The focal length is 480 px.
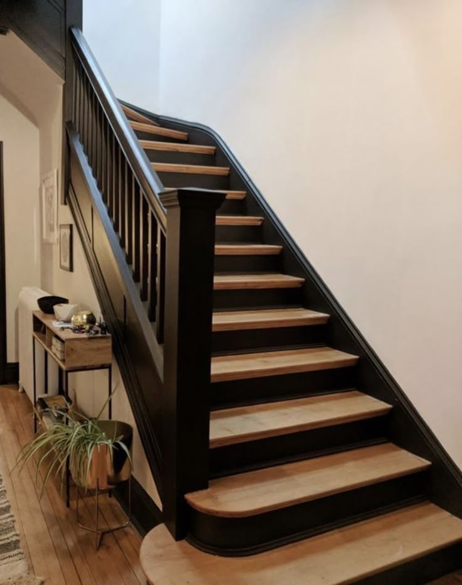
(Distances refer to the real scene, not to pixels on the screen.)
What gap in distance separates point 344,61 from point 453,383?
1844 millimetres

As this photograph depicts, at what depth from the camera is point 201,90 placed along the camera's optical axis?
4.18 m

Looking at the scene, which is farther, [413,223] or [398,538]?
[413,223]

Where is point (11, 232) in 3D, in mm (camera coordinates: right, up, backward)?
(-1969, 538, -4348)

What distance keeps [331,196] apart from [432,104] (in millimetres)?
787

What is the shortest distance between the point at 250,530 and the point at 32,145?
3779 millimetres

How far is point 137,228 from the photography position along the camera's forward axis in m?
2.41

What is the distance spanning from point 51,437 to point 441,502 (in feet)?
5.94

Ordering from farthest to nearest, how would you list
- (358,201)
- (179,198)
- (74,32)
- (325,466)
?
(74,32) > (358,201) > (325,466) > (179,198)

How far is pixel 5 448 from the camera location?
10.2 ft

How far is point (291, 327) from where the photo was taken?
9.29ft

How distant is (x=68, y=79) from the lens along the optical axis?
10.7ft

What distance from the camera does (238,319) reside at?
8.84 feet

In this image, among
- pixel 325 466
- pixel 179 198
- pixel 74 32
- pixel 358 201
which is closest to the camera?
pixel 179 198

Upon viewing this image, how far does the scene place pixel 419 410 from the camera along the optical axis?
236 cm

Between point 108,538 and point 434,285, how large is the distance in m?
1.90

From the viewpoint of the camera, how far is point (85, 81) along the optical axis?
3.06 m

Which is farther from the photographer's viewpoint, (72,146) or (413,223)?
(72,146)

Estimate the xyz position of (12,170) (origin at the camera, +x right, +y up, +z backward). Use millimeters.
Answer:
(-1933, 1079, -4281)

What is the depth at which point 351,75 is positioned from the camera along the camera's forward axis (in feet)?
8.87

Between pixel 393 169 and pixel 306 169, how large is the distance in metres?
0.71

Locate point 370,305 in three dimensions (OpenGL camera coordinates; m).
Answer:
(0.76, -0.07, -2.62)

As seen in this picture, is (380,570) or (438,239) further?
(438,239)
